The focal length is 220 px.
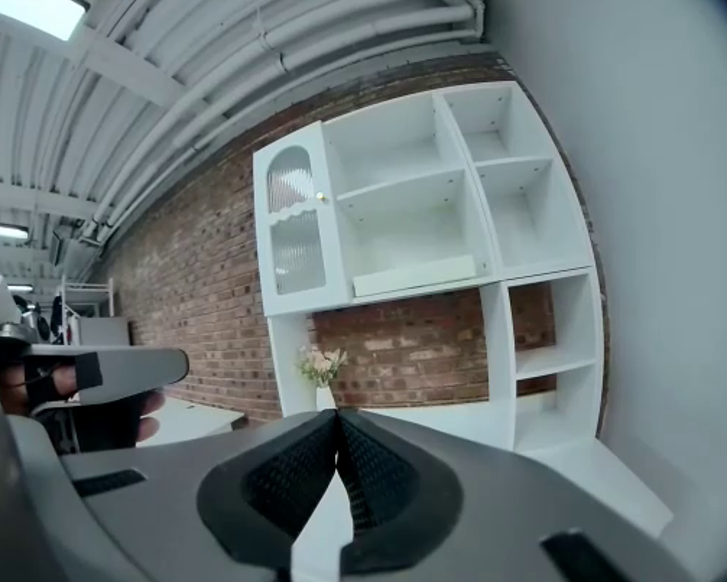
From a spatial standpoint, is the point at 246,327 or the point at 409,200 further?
the point at 246,327

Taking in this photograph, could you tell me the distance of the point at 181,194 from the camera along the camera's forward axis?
4.468 feet

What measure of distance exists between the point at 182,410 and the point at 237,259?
1118 millimetres

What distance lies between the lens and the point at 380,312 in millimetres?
904

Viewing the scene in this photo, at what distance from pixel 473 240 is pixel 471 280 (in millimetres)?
184

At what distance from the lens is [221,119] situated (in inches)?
45.22

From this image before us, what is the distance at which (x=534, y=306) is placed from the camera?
0.73 meters

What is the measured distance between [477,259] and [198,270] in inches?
61.79

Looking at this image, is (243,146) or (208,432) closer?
(208,432)

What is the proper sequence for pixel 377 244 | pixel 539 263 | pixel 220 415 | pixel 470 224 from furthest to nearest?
pixel 220 415 > pixel 377 244 > pixel 470 224 > pixel 539 263

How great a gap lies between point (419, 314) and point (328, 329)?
1.318 feet

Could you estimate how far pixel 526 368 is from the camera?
0.52m

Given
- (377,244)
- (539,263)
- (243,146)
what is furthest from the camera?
(243,146)

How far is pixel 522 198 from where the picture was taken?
2.366ft

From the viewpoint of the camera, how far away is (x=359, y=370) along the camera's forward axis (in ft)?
3.01

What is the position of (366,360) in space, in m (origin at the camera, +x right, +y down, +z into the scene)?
(0.015, 0.297, 0.910)

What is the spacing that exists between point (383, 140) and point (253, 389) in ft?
4.56

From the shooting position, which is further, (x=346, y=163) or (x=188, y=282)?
(x=188, y=282)

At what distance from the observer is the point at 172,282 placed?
1308 mm

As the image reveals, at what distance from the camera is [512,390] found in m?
0.49

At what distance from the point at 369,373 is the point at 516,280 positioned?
0.66m

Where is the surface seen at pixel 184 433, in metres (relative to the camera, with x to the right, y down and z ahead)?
(-0.934, 0.770, 0.802)

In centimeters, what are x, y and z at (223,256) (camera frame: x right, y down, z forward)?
(-85.6, -21.9, 117.0)
